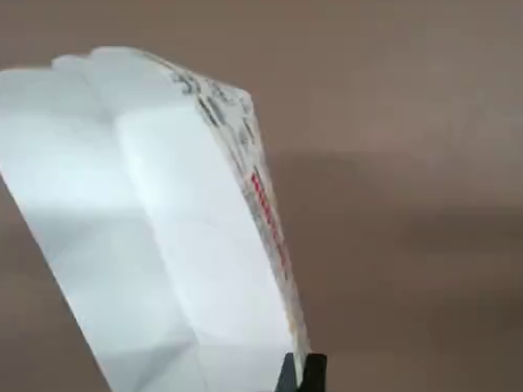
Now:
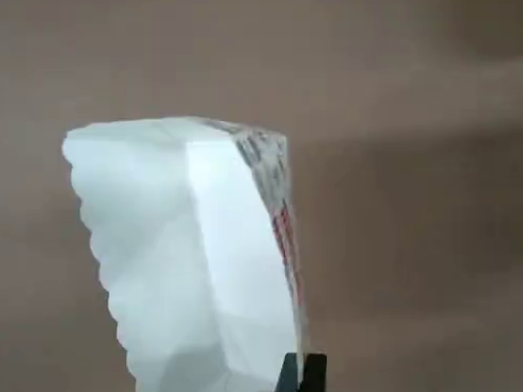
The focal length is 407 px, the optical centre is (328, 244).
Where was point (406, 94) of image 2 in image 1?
[300, 138]
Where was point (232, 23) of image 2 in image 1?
[128, 42]
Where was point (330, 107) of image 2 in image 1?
hidden
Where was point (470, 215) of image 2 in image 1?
[355, 265]
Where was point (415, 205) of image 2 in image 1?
[302, 248]
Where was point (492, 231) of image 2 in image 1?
[376, 283]
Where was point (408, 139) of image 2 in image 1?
[299, 182]
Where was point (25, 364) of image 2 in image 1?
out of view
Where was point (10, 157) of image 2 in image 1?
out of view
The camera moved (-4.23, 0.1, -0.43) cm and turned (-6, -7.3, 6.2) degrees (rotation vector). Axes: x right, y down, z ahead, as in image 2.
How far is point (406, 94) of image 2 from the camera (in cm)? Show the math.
In image 1: (300, 138)
Lens distortion: small
Without the rotation = (300, 138) rotated by (6, 7.3, -6.2) degrees = (338, 92)
Shift in x = 338 - 406 = -68 px
Pixels from centre = 338 - 328 = 10 px
Depth = (focal length * move right - pixels from centre * move ahead) / shift = (407 * (-4.23) - 10 * (-0.43)) / (-68) = (-1721.61 - (-4.3)) / (-68) = -1717.31 / (-68) = 25.3 cm
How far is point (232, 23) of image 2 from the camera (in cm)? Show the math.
In image 1: (128, 42)
Lens distortion: small
Without the rotation = (128, 42) rotated by (6, 7.3, -6.2) degrees = (157, 20)
Shift in x = 157 - 232 = -75 px
Pixels from centre = 157 - 328 = -171 px
Depth = (focal length * move right - pixels from centre * move ahead) / shift = (407 * (-4.23) - (-171) * (-0.43)) / (-75) = (-1721.61 - 73.53) / (-75) = -1795.14 / (-75) = 23.9 cm
